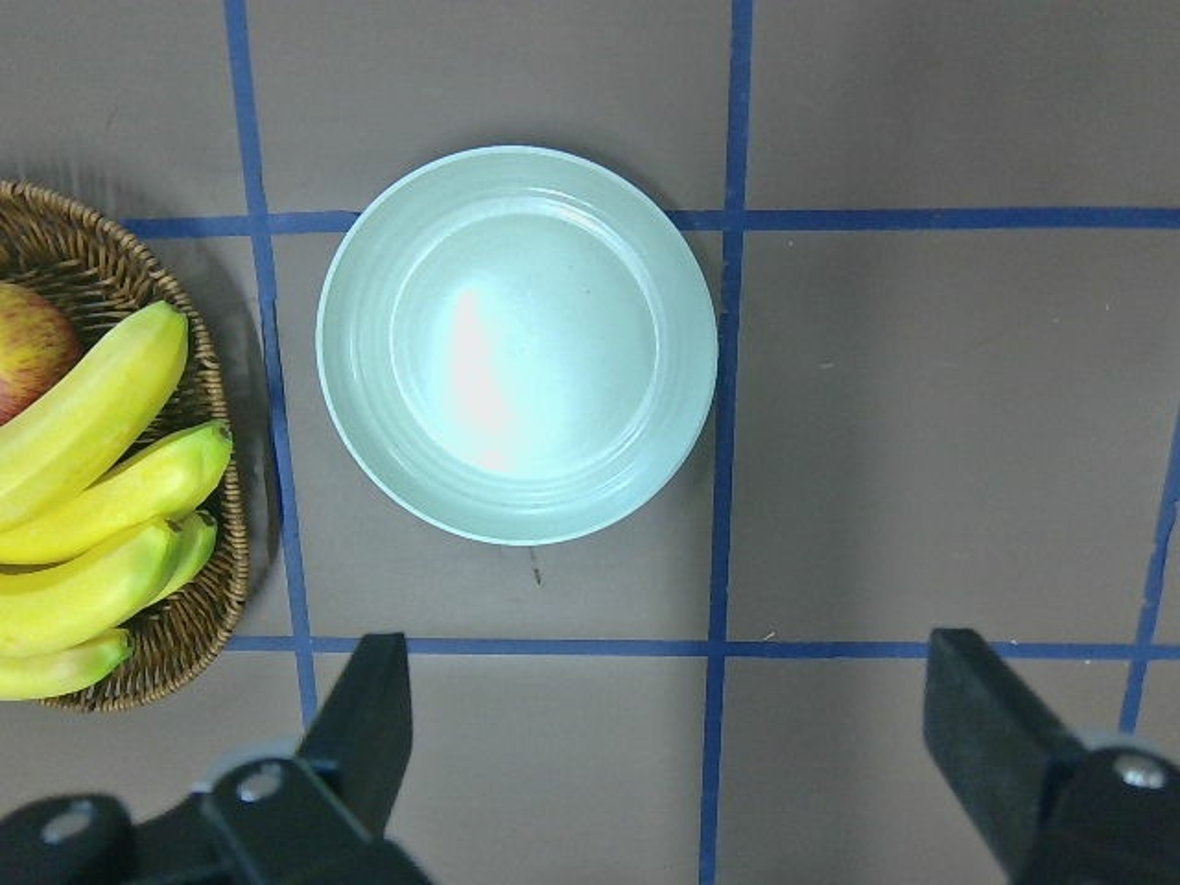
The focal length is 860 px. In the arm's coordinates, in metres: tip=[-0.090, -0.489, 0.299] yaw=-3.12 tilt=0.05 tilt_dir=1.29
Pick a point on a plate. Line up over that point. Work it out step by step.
Plate: pixel (519, 327)
Spot straight below the gripper: (647, 374)
Gap right in the image ≈ -0.065 m
Gap up in the image ≈ 0.024 m
Image right, in the arm's axes = (cos(yaw), sin(yaw)) = (cos(-3.12), sin(-3.12)) = (-1.000, -0.022)
Image up, in the arm's axes = (-sin(yaw), cos(yaw)) = (0.022, -1.000)
Move = gap right · image right + gap up · image up = -0.065 · (-1.000, -0.022) + 0.024 · (0.022, -1.000) = (0.066, -0.023) m
New position = tip + move = (-0.090, -0.489) + (0.066, -0.023) = (-0.024, -0.512) m
Length of the move = √(0.066² + (-0.023)²) = 0.070 m
Lined up already (within 0.02 m)? 0.070 ≥ 0.02, so no
